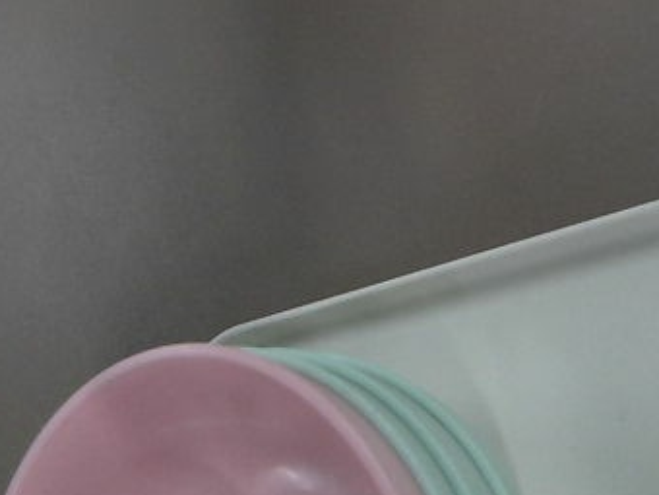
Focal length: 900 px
Work out how far the point at (x=187, y=383) is from the camera's viewpoint. Around 22.3 cm.
distance camera the point at (x=378, y=480) Around 19.1 cm.
In terms of distance to the camera, which is greater: the point at (x=227, y=459) or the point at (x=322, y=70)? The point at (x=322, y=70).
If I'm looking through this camera, how far away is the point at (x=537, y=375)? Around 27.7 cm.
How far is the point at (x=603, y=197) from me, looking through this camera? Around 27.6 cm.
how far away is the point at (x=349, y=123) from the camera in this shot Around 32.7 cm.
Estimate how far the point at (x=603, y=197) lies from the point at (x=227, y=459) in the physical scene. Around 13.6 cm.
